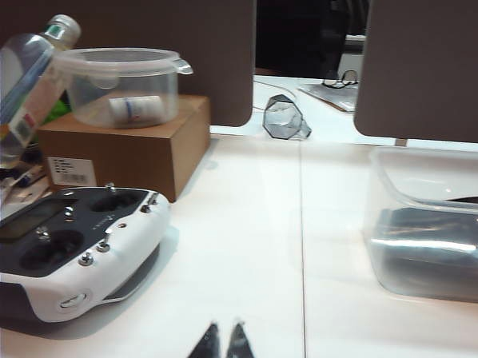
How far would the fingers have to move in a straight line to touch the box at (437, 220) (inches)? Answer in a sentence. The distance separating the box at (437, 220) from the fingertips is 10.3 inches.
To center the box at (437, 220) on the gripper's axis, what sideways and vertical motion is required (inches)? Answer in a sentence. To line the gripper up with the box at (437, 220) in its own frame, it should move 6.0 inches right and 3.5 inches down.
